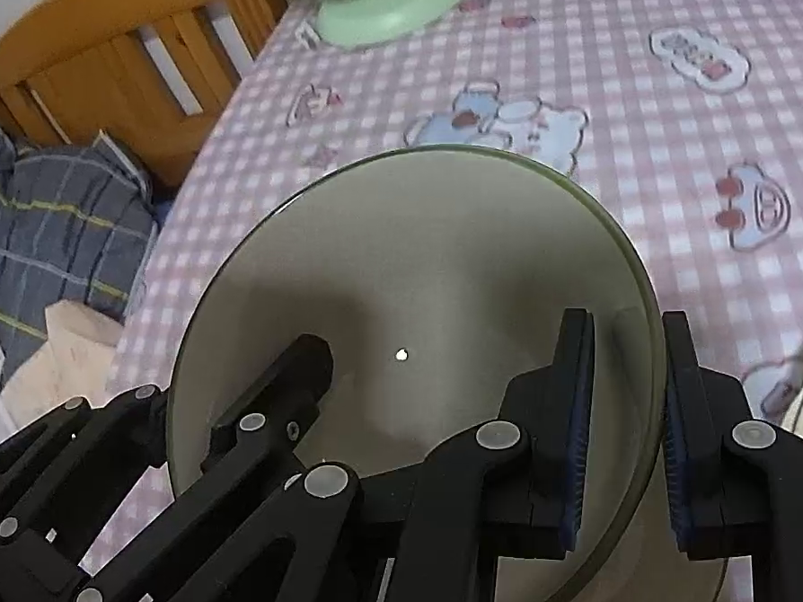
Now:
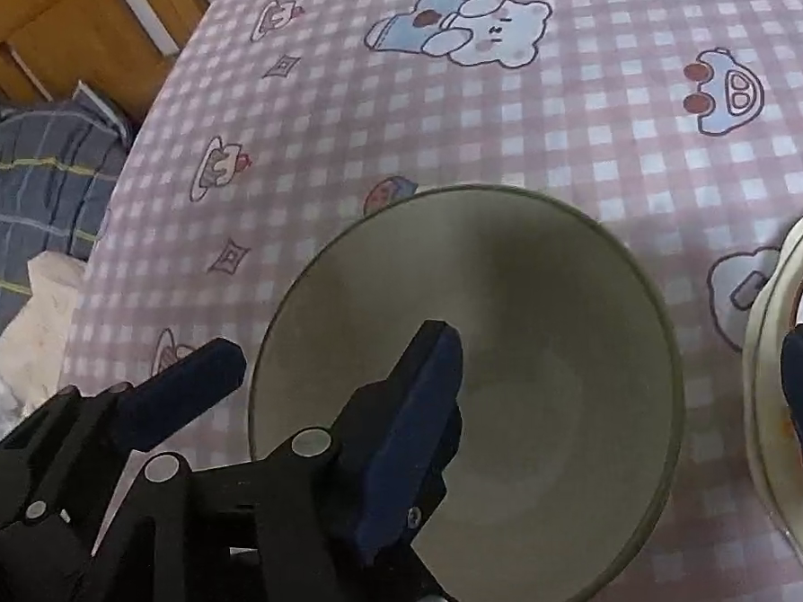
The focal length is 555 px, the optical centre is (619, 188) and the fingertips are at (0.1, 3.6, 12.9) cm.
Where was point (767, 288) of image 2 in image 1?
[796, 404]
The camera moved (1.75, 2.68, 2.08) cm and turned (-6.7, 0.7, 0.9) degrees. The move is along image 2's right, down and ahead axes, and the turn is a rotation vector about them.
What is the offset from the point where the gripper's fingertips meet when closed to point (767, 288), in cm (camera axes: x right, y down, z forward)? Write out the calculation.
In image 1: (796, 404)
Lens distortion: too large to triangulate
Depth by eye: about 20.8 cm
Right of the camera: about 5.8 cm
Down from the camera: about 3.9 cm
Offset = (right, down, depth) - fingertips = (5.8, 3.9, 20.8) - (0.1, 3.6, 12.9) = (5.7, 0.3, 7.9) cm
Is that point where the fingertips would close? no
